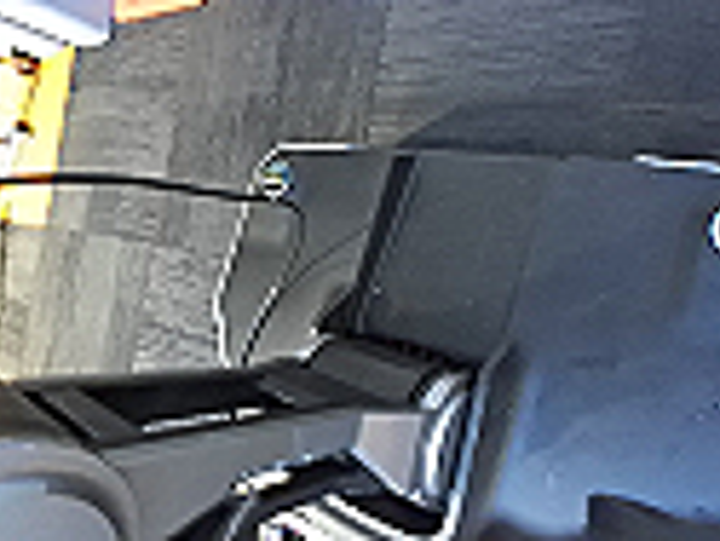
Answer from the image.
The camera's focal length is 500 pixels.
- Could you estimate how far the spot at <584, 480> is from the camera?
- roughly 0.470 m
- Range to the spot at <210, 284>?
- roughly 1.157 m
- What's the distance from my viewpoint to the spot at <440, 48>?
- roughly 0.957 m
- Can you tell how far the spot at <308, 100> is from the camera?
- roughly 1.066 m
